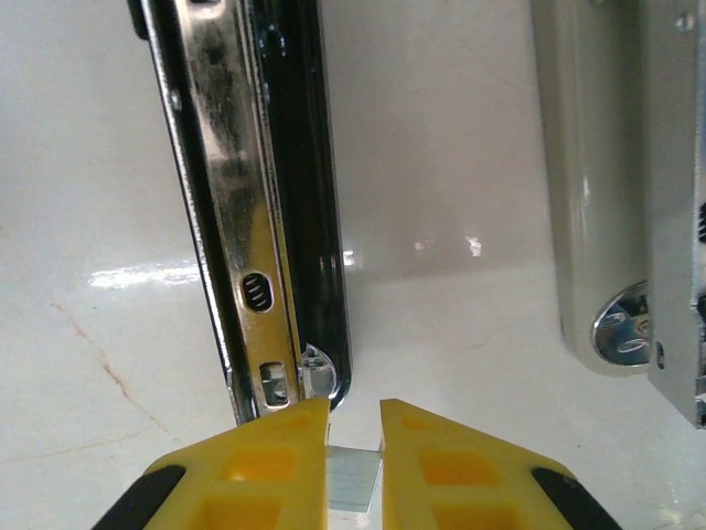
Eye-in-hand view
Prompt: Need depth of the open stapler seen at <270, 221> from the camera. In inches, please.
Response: 3.5 inches

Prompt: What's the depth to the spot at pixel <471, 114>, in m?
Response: 0.097 meters

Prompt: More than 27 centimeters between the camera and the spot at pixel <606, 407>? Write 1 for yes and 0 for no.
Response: 0

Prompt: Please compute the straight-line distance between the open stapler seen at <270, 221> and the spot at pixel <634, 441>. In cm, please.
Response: 15.1 centimeters

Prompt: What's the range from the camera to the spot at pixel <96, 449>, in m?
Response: 0.146 meters

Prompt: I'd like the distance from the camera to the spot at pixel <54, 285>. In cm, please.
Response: 11.5 centimeters

